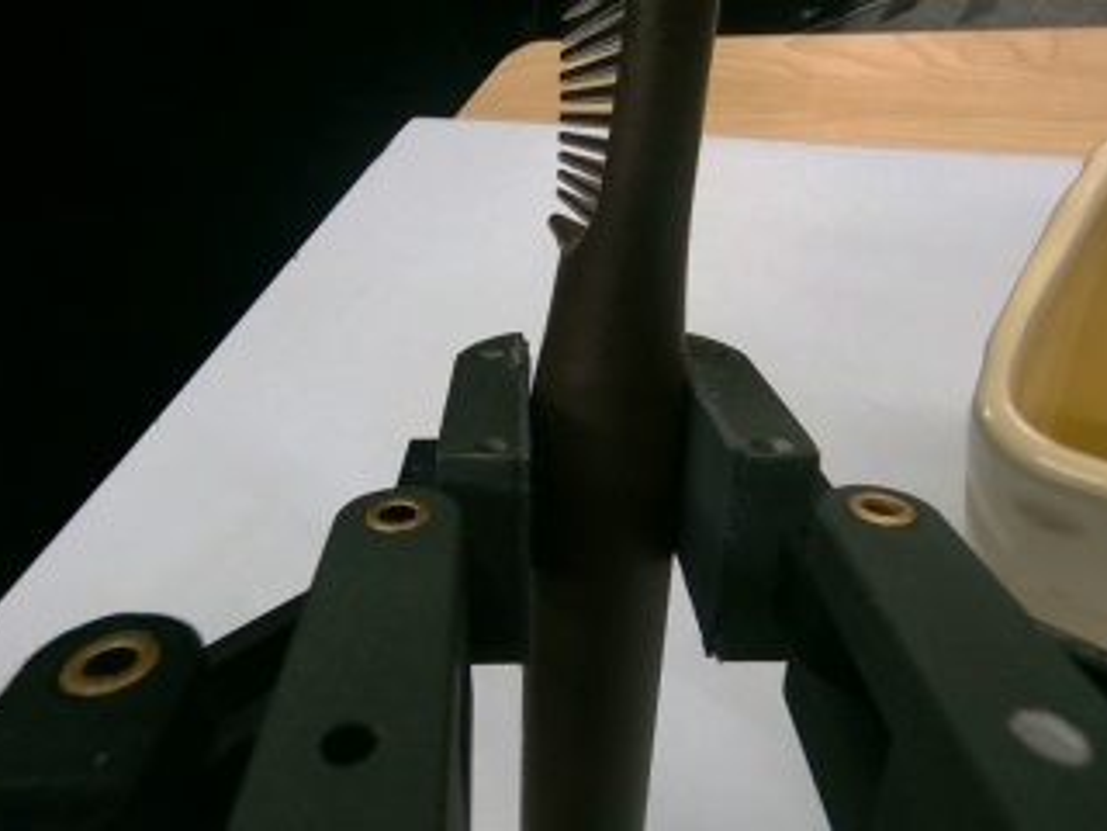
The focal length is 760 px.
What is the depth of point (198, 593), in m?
0.332
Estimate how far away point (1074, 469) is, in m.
0.111
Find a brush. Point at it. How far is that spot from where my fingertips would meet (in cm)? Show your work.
Where the fingertips would meet: pixel (601, 459), depth ≈ 11.2 cm
Brush: pixel (638, 43), depth ≈ 8.3 cm
Forward = object depth - fingertip depth = 8.3 - 11.2 = -2.9 cm
Right of the fingertips ≈ 0.2 cm
Down from the fingertips ≈ -4.8 cm
Distance = √(forward² + right² + down²) = √((-2.9)² + 0.2² + (-4.8)²) = 5.6 cm
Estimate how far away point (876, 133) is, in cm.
34.4
